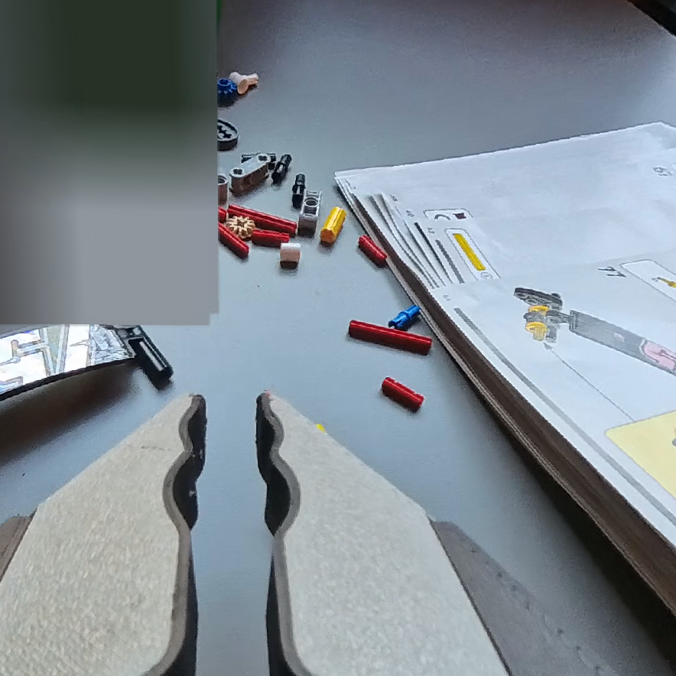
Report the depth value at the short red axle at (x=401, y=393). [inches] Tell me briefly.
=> Approximately 8.8 inches.
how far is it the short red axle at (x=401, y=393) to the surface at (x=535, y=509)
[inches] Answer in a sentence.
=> That's roughly 2.3 inches.
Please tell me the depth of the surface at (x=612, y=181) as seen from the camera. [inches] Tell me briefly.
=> 13.4 inches from the camera.
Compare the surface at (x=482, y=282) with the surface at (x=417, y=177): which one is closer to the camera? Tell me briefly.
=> The surface at (x=482, y=282), by the look of it.
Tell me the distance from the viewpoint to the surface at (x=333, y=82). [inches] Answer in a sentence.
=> The depth is 14.7 inches.
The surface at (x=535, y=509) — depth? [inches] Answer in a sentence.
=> It's roughly 8.1 inches from the lens.
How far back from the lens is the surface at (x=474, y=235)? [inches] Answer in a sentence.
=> The depth is 11.4 inches.
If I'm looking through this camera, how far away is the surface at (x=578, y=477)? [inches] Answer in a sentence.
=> Its depth is about 7.8 inches.
